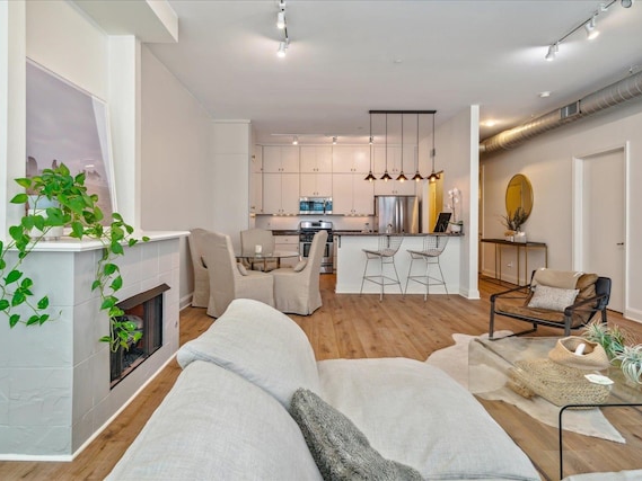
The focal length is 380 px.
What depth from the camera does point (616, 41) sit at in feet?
11.8

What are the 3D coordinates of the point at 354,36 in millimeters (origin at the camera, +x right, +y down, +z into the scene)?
(313, -1896, 3496)

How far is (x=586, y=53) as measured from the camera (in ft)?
12.7

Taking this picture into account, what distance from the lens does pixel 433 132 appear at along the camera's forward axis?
7021mm

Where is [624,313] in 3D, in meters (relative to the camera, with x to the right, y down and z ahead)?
(3.71, 0.90, 4.66)

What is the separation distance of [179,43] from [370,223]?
19.7 ft

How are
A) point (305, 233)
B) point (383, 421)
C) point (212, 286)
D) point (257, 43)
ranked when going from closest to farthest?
point (383, 421), point (257, 43), point (212, 286), point (305, 233)

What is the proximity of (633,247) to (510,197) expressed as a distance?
9.25 ft

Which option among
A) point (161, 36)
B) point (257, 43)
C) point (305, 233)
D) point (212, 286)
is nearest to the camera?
point (161, 36)

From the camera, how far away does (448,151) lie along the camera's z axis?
6.48 meters

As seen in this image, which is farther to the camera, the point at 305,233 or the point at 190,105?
the point at 305,233

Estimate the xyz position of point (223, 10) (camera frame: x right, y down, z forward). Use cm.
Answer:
(-79, -188, 305)

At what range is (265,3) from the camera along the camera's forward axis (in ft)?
9.77

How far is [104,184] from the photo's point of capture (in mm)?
2685

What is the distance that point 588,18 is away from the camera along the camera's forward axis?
3.22 metres

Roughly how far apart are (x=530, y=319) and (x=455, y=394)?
7.48ft

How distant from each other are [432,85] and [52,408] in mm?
4858

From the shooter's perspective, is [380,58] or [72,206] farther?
[380,58]

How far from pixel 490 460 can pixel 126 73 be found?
132 inches

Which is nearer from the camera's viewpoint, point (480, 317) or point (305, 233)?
point (480, 317)

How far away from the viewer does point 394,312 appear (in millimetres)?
4849

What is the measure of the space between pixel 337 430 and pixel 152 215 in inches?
140

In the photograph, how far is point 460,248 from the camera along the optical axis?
6.10 metres
